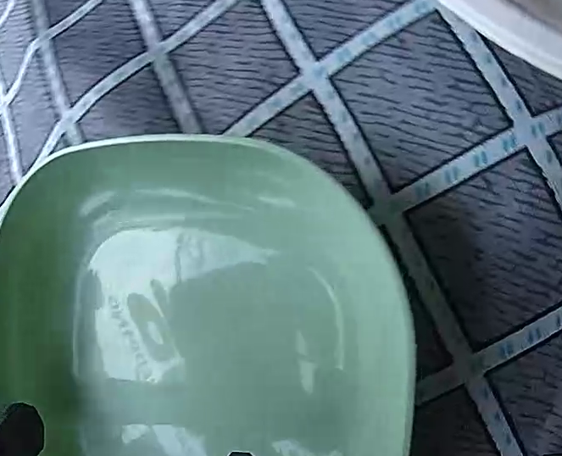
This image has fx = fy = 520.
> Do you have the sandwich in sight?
Nope.
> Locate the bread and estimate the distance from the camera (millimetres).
I can't spot any bread.
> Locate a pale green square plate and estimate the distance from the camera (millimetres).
(186,325), 145 millimetres
